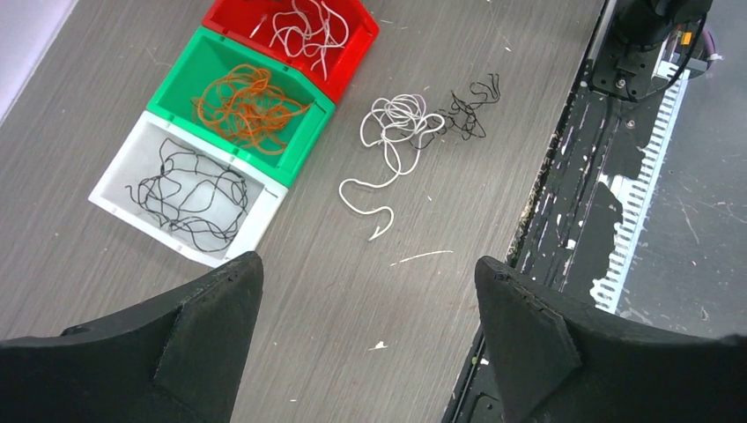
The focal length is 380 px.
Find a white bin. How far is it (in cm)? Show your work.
Position in the image: (136, 163)
Edges: (118, 153), (261, 236)
Size in pixels = sqrt((261 - 118)**2 + (236 - 153)**2) = 165 px
Real size ~ 18.6 cm
Distance = focal length * real size / size in pixels = 380 * 18.6 / 165 = 42.8 cm
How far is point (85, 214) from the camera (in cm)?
50.2
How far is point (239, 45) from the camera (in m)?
0.445
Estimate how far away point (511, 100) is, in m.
0.502
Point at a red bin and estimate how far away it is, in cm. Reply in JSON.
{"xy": [240, 18], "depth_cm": 49.6}
